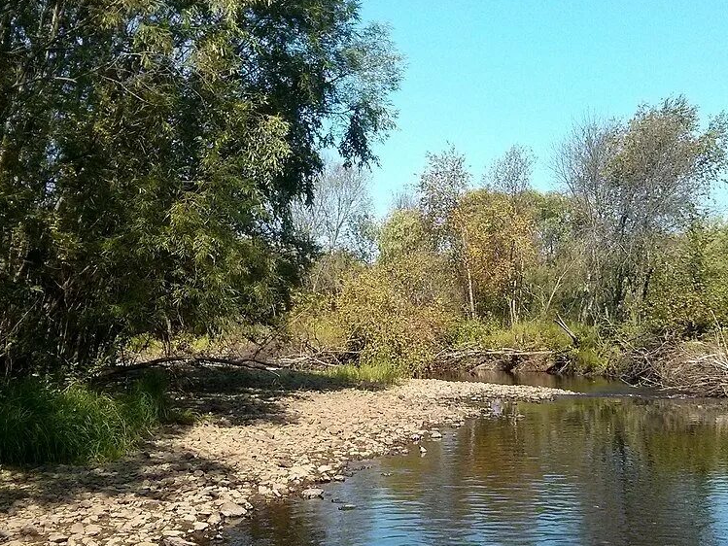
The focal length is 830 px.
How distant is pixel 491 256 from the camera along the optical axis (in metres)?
44.8

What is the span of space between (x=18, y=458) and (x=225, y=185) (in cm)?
582

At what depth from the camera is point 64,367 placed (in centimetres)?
1559

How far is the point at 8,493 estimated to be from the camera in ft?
38.3

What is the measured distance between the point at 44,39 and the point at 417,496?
1027cm

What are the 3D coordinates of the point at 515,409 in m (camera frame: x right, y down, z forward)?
(4.92, 4.43, 26.53)

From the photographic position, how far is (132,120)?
1538cm

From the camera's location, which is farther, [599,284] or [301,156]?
[599,284]

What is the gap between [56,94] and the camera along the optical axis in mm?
14469

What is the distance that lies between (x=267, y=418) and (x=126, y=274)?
5799 mm

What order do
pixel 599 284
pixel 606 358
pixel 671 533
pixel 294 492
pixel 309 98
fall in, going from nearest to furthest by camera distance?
pixel 671 533 → pixel 294 492 → pixel 309 98 → pixel 606 358 → pixel 599 284

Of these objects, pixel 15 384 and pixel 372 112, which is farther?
pixel 372 112

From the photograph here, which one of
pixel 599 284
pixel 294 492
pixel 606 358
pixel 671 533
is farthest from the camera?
pixel 599 284

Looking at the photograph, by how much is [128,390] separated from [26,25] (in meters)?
7.03

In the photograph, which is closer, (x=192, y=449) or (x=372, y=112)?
(x=192, y=449)

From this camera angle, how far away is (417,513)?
40.9 feet

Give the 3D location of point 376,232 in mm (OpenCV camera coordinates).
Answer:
(922, -2729, 57582)

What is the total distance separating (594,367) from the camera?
3886 cm

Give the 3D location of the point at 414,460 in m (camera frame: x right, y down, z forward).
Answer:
(1.05, 3.89, 16.99)

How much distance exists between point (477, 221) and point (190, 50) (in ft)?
98.0

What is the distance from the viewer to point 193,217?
14.9 m

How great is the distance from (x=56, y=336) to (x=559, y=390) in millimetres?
21694

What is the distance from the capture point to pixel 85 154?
1458 centimetres
